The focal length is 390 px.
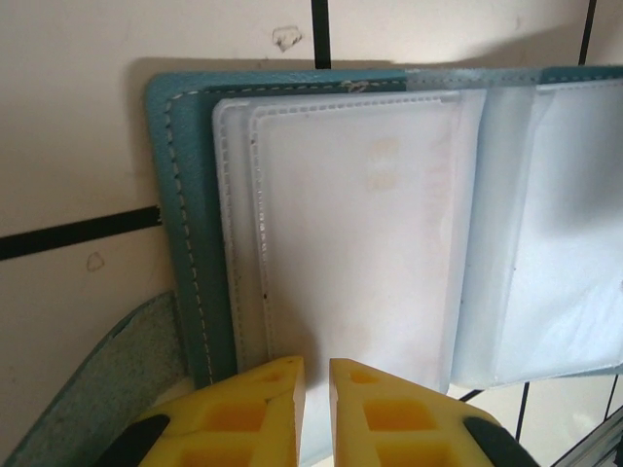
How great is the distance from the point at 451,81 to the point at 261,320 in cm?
7.0

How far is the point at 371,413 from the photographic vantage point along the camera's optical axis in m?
0.07

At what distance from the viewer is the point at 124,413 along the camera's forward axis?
0.250ft

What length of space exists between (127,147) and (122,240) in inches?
0.68

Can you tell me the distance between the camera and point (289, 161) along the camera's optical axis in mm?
76

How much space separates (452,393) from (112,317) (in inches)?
4.97

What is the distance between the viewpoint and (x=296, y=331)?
89 millimetres

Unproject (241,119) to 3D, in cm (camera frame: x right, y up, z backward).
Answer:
(-1.2, 2.1, -7.0)

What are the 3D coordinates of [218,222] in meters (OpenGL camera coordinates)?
(-0.018, 0.003, -0.076)

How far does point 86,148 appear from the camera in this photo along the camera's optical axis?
0.07m

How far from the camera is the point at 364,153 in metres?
0.08

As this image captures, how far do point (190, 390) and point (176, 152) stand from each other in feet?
0.17

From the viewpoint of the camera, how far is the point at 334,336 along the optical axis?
9.4 centimetres

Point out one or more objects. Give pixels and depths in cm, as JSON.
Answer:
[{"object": "wallet", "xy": [191, 243], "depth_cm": 7.5}]

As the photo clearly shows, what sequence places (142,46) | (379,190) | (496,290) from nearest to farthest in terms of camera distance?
(142,46), (379,190), (496,290)

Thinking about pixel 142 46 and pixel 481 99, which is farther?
pixel 481 99

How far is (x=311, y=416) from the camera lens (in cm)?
10.2

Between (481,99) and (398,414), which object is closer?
(398,414)
